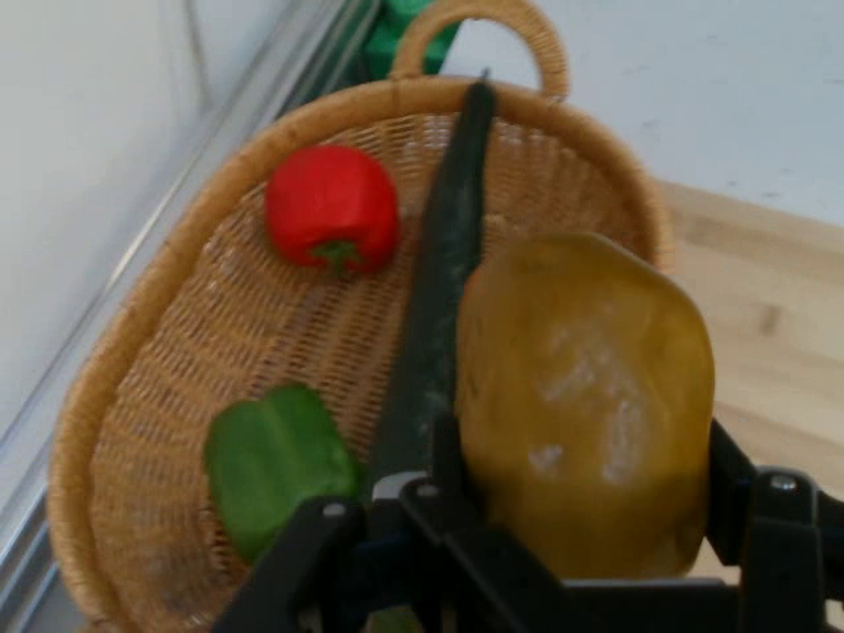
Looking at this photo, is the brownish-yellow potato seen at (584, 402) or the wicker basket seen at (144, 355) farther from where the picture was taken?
The wicker basket.

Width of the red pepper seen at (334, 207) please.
Around 76 mm.

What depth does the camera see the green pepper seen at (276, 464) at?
Around 359 mm.

